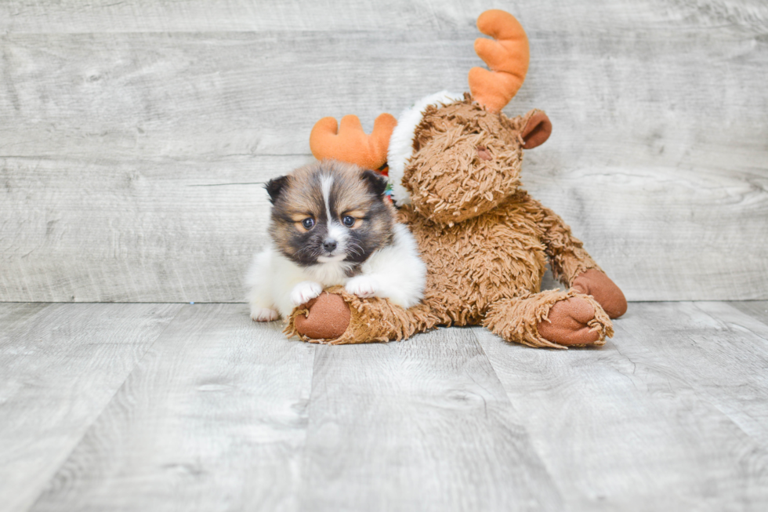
Query: Can you estimate how wide the stuffed reindeer toy actually is?
Result: 296 mm
Query: Can you estimate how wide the pomeranian puppy at [332, 241] actually is?
Result: 159 mm
Query: What is the Euclidean distance between the stuffed reindeer toy at [469, 217] and the pomeranian puppy at [332, 241]?
Result: 165 mm
